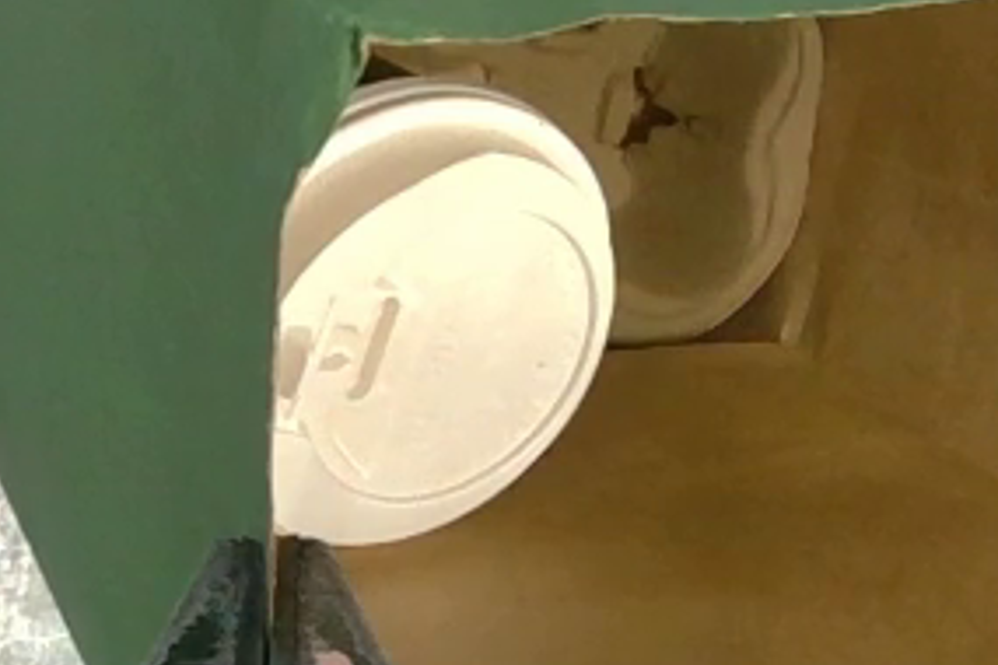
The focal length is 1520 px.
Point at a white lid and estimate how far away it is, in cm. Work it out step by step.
Pixel: (446, 295)
Opposite edges: (437, 523), (455, 86)
Size in the image = √((455 − 437)² + (523 − 86)²) = 437 px
Actual size ≈ 7.7 cm
Depth = focal length × actual size / size in the image = 1520 × 7.7 / 437 = 26.8 cm
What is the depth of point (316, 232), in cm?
24.1
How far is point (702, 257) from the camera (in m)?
0.39
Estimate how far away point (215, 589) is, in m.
0.13
